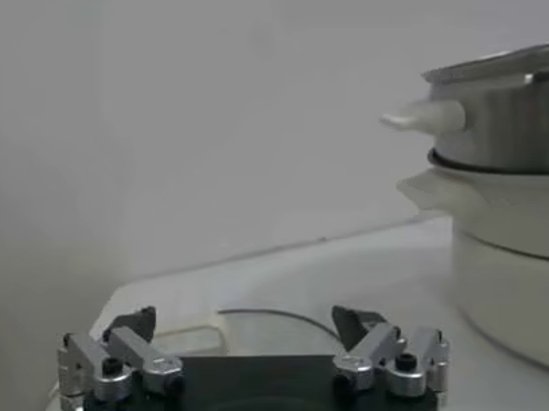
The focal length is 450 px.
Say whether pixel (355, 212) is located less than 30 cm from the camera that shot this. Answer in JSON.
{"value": false}
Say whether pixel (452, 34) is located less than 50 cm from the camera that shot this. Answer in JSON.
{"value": false}
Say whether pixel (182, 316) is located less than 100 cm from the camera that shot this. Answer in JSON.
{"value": true}
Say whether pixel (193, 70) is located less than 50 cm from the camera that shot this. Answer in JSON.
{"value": false}
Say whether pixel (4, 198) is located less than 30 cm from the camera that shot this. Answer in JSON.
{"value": false}
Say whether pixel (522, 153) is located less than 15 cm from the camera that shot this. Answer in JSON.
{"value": false}
